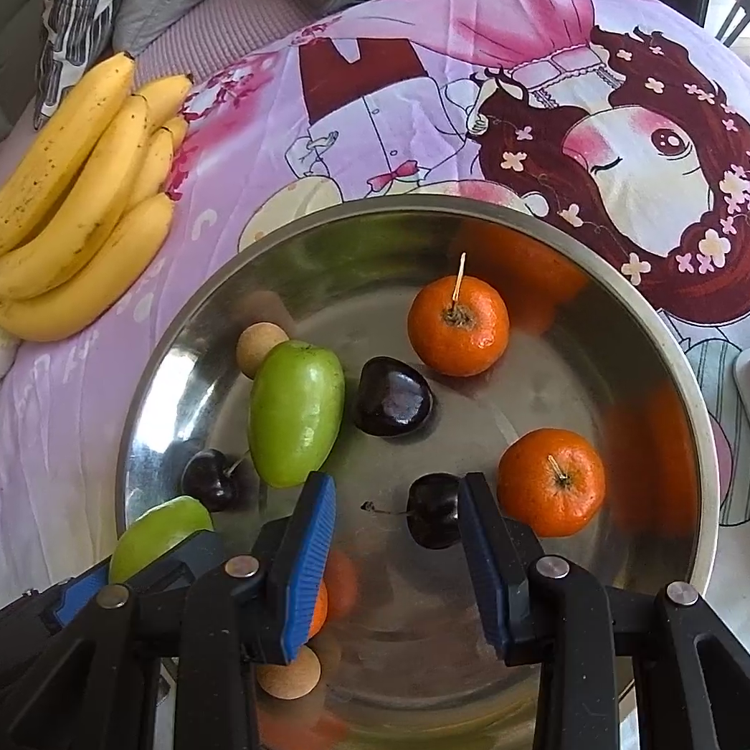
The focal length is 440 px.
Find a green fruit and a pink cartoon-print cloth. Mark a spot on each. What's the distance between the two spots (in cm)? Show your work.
Green fruit: at (297, 391), depth ≈ 15.7 cm
Pink cartoon-print cloth: at (548, 90), depth ≈ 20.1 cm
Difference in the image plane ≈ 20.5 cm
Depth difference = 20.1 - 15.7 = 4.4 cm
Straight-line distance = sqrt(difference in the image plane^2 + depth difference^2) = sqrt(20.5^2 + 4.4^2) = 21.0 cm
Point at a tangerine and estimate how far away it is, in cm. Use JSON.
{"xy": [552, 475], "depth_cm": 12.9}
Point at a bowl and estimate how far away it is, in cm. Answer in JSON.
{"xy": [412, 705], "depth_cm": 14.1}
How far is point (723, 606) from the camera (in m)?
0.114
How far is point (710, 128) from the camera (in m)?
0.166
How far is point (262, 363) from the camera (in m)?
0.168
